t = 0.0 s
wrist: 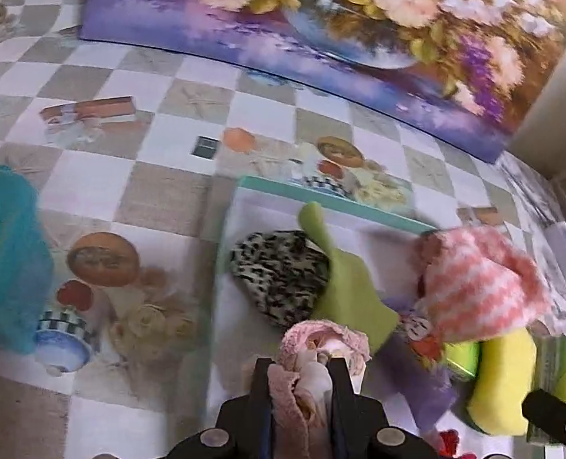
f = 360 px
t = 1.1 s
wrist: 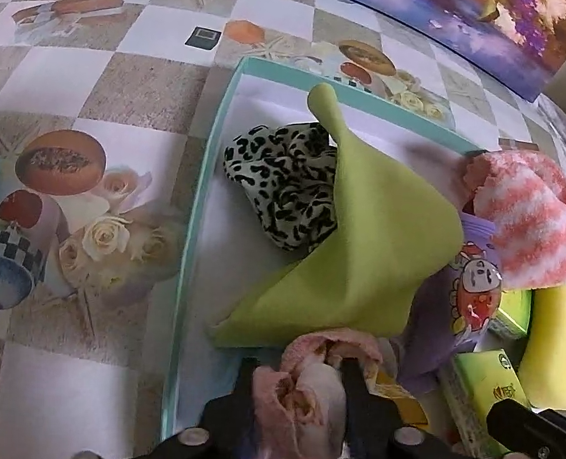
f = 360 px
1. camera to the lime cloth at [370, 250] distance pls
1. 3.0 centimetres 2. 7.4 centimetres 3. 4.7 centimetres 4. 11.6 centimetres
4.
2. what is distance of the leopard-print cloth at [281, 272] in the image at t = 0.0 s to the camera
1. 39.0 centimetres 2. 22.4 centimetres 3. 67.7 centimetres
2.
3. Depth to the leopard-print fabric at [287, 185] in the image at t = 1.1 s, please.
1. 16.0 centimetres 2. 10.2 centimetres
1.
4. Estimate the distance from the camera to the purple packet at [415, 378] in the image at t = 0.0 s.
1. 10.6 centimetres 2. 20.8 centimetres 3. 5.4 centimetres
2.
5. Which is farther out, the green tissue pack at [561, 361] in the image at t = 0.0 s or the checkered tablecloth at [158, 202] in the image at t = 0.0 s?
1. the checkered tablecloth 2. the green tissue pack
1.
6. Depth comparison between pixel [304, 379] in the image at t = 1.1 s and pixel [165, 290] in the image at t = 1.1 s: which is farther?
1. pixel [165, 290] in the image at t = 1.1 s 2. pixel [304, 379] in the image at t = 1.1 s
1.
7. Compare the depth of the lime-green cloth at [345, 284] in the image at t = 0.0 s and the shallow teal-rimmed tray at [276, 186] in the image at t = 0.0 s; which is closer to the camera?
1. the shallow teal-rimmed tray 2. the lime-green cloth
2.
